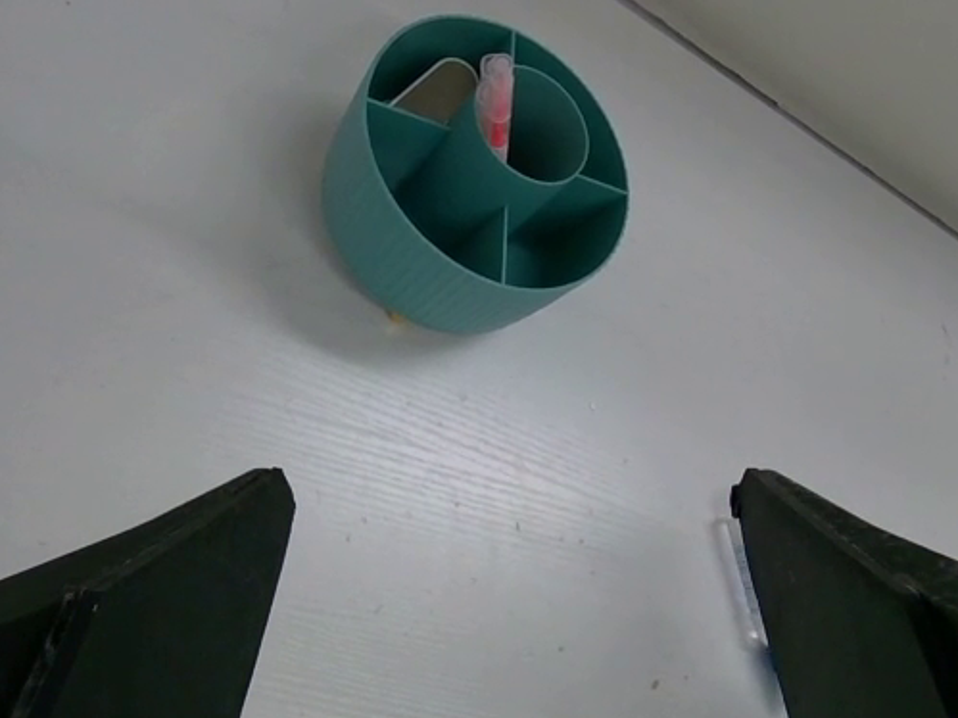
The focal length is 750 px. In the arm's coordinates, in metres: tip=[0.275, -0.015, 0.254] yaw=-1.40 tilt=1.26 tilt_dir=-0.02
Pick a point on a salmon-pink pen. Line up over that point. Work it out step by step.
Salmon-pink pen: pixel (492, 98)
Spot straight below the gripper: (264, 578)
Offset right in the image: about 0.046 m
Offset up in the image: about 0.192 m
Image right, in the arm's axes = (cos(yaw), sin(yaw)) = (cos(-1.40), sin(-1.40)) = (0.170, -0.985)
Image up, in the arm's axes = (-sin(yaw), cos(yaw)) = (0.985, 0.170)
Move = offset right * image right + offset up * image up = 0.046 * (0.170, -0.985) + 0.192 * (0.985, 0.170) = (0.197, -0.013) m
Target = tip + move = (0.275, -0.015) + (0.197, -0.013) = (0.472, -0.028) m
Distance to move = sqrt(0.197^2 + (-0.013)^2) = 0.197 m
Lined up already (within 0.02 m)? 0.197 >= 0.02, so no
